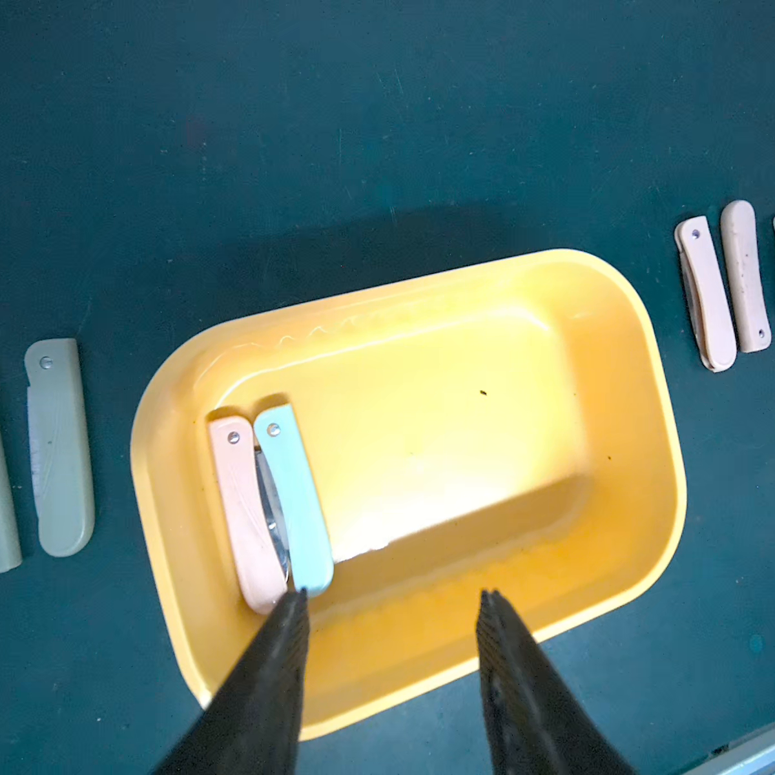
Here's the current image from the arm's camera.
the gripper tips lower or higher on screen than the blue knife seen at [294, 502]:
lower
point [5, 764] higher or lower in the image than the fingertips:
lower
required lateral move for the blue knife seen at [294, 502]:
left
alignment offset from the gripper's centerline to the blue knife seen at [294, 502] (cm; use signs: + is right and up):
-5.4, -7.0
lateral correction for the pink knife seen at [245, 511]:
left
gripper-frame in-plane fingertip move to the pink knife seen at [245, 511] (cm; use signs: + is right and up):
-7.8, -6.9
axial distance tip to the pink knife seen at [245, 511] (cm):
10.7
